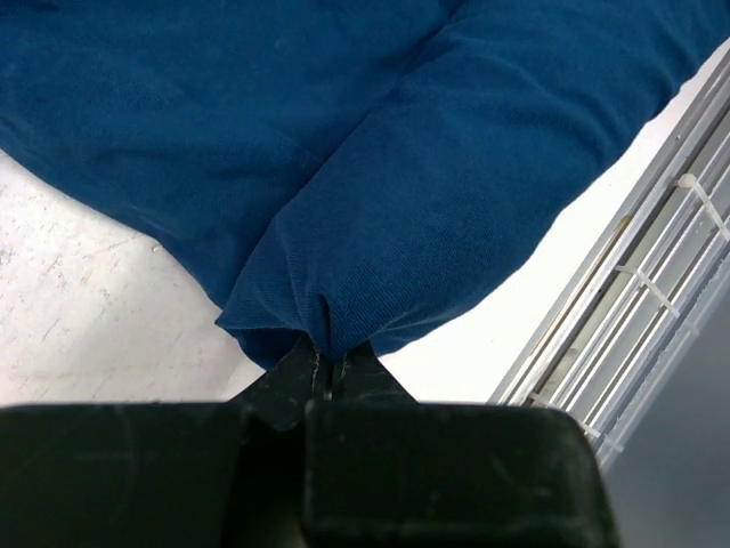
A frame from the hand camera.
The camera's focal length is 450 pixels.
The actual distance between point (494, 179) and point (291, 396) is close to 9.6 centimetres.
Looking through the camera, point (696, 395) is about 34.1 centimetres away.
In the comparison between point (164, 26) and point (215, 367), the closer to the camera is point (164, 26).
From the lens, point (494, 179) is about 14.1 centimetres away.
The distance between the lens and point (275, 135) is 16.6 centimetres.
Comparing point (694, 65) with point (291, 396), the object at greater depth is point (694, 65).
